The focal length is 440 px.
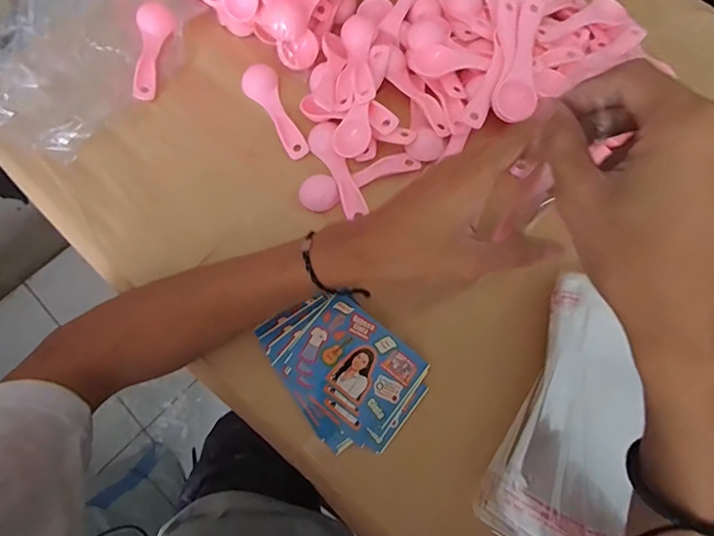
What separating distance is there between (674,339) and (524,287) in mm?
193

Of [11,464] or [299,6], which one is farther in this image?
[299,6]

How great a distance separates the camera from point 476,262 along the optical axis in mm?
265

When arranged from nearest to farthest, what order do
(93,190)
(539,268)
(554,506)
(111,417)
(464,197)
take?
(464,197), (554,506), (539,268), (93,190), (111,417)

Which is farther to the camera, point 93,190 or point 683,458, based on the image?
point 93,190

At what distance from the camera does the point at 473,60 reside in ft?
1.292

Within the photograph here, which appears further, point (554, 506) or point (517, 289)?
point (517, 289)

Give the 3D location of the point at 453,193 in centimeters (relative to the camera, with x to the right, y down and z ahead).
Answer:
(5.6, -4.3, 25.8)

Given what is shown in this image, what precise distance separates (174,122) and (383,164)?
0.700 feet

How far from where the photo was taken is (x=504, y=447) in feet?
0.997

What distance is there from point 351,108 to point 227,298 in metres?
0.209

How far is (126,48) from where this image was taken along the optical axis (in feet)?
1.415

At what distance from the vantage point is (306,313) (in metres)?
0.348

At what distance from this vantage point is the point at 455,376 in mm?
376

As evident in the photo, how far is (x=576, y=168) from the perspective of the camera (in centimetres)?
20.2

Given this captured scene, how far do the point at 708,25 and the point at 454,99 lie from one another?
0.299 meters

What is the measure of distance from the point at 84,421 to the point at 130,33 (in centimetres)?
36.7

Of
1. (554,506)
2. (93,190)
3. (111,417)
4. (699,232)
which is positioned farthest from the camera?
(111,417)

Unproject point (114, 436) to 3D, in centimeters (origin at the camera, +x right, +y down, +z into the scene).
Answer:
(-67.0, 46.5, 121.1)

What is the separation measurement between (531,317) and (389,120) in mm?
209

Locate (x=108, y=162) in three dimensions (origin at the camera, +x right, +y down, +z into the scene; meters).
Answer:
(-0.236, -0.100, 0.418)

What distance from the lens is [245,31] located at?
18.61 inches

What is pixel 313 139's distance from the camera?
16.14 inches
